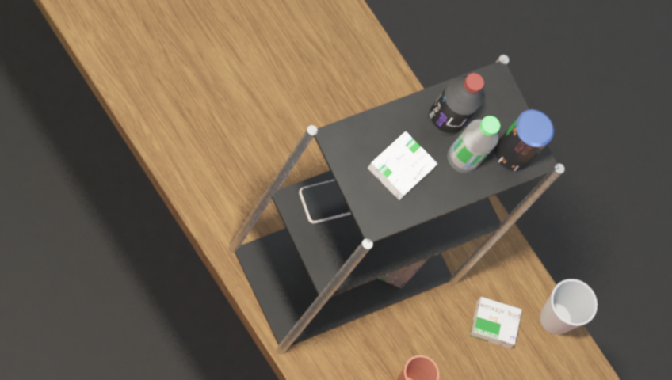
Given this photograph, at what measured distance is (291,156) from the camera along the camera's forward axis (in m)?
4.246

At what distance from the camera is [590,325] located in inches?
218.58

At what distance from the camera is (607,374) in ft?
15.774

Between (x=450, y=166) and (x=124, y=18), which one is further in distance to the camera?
(x=124, y=18)

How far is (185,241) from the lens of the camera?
17.627 feet

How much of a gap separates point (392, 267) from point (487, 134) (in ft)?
1.491

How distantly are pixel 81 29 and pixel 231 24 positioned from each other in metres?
0.299

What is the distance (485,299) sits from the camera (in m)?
4.765

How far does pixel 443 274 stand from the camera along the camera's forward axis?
4.785 meters

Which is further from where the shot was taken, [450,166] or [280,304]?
[280,304]

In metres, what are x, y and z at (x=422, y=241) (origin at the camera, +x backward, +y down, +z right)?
(-4.462, 0.092, 0.156)

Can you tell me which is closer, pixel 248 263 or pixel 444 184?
pixel 444 184

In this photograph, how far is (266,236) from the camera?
4.718m

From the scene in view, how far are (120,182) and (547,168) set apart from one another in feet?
4.652

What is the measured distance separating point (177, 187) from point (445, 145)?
0.713 meters

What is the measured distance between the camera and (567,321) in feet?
15.816

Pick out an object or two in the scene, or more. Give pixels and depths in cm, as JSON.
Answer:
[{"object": "bottle", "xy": [456, 104], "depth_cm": 409.5}, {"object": "cup", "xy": [568, 307], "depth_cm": 482.1}]

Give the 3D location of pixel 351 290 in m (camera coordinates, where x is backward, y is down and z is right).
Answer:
(-4.724, 0.192, 0.029)
